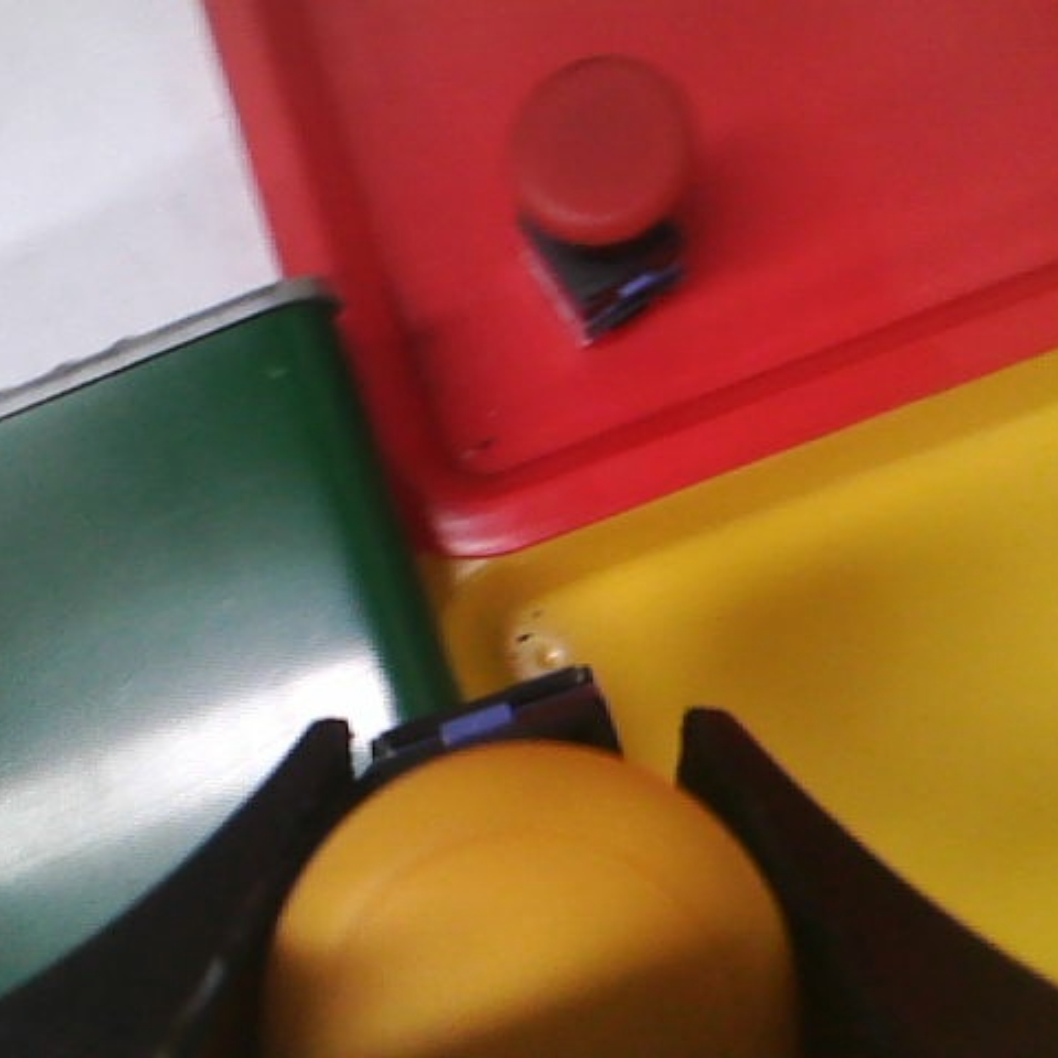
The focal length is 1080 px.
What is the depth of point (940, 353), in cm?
25.9
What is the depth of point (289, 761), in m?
0.101
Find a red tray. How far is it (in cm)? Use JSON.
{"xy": [946, 188], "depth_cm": 29.4}
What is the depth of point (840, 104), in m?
0.300
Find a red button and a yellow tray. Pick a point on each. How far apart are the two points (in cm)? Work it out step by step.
Red button: at (602, 144), depth: about 22.2 cm
Yellow tray: at (955, 605), depth: about 28.0 cm
Gap across the image: about 13.7 cm
Depth gap = 28.0 - 22.2 = 5.8 cm
Straight-line distance = sqrt(gap across the image^2 + depth gap^2) = sqrt(13.7^2 + 5.8^2) = 14.9 cm
